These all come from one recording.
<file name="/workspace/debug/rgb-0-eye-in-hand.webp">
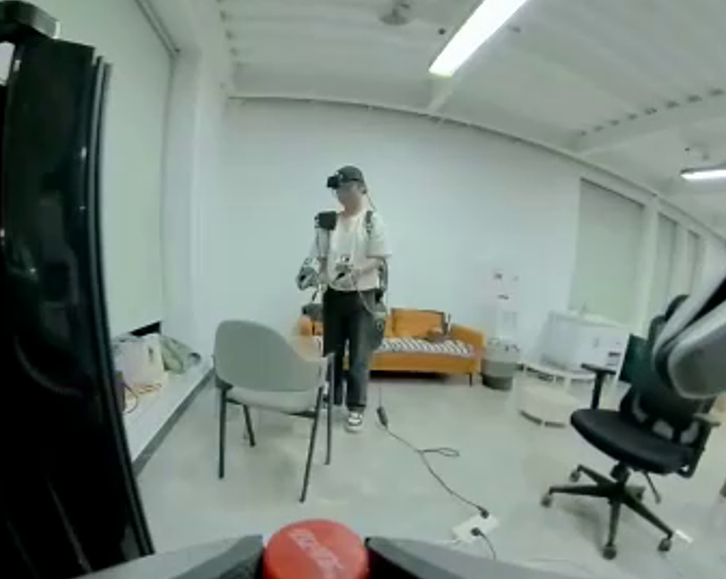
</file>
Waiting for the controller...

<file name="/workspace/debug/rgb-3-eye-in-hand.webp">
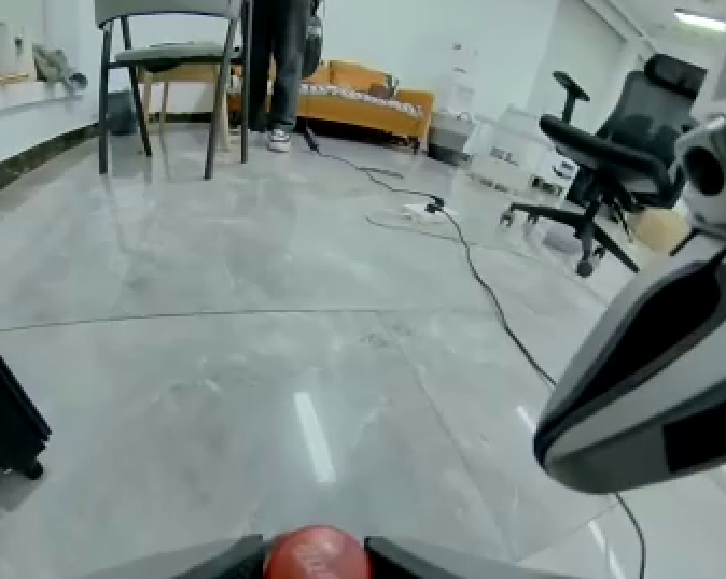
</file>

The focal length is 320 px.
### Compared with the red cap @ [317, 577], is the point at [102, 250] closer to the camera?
No

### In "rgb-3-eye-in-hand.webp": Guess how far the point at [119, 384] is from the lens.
0.30 m

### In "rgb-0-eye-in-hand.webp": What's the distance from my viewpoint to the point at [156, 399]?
1.48 m

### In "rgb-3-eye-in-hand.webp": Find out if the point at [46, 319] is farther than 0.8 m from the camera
No

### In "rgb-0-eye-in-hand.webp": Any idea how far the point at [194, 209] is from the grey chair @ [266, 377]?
1.70 m

